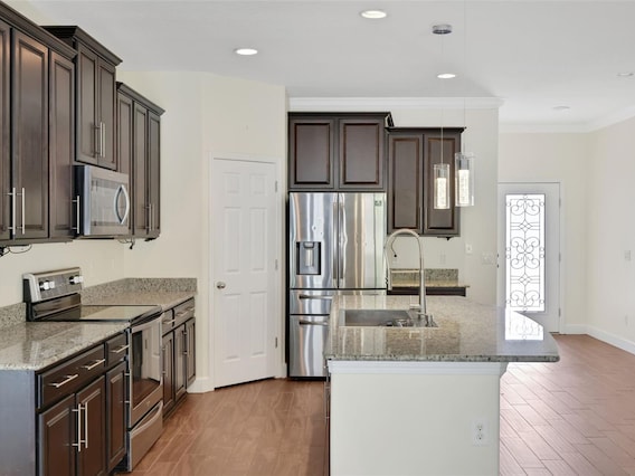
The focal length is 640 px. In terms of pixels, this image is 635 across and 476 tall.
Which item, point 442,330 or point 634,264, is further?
point 634,264

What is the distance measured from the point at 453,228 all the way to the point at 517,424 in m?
2.41

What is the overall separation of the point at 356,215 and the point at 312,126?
3.38 feet

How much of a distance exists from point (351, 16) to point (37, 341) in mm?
2633

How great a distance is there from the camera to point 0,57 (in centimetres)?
283

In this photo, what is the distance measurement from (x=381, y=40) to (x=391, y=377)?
267cm

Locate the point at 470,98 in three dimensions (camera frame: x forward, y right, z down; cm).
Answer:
(672, 159, -145)

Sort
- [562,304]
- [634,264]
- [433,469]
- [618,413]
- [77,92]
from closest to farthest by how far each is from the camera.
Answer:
[433,469], [77,92], [618,413], [634,264], [562,304]

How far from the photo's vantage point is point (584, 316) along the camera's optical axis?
339 inches

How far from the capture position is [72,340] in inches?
122

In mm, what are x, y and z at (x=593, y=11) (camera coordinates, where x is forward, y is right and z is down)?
(3933, 1687, -1386)

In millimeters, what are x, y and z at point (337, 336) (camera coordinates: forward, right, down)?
(3066, 93, 471)

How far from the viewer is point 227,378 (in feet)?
18.8

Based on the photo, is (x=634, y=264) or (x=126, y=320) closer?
(x=126, y=320)

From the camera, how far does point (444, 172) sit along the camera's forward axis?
12.2ft

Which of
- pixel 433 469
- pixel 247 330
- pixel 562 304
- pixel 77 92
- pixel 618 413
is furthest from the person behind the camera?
pixel 562 304

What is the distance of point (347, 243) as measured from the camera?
5.98 meters

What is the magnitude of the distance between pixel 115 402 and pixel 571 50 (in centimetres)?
399

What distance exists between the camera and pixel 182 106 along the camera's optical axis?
5.59 meters

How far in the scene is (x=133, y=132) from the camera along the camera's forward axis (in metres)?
4.75

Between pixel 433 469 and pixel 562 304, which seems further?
pixel 562 304

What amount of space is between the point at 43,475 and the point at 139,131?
2867 millimetres

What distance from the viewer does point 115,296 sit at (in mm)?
5094
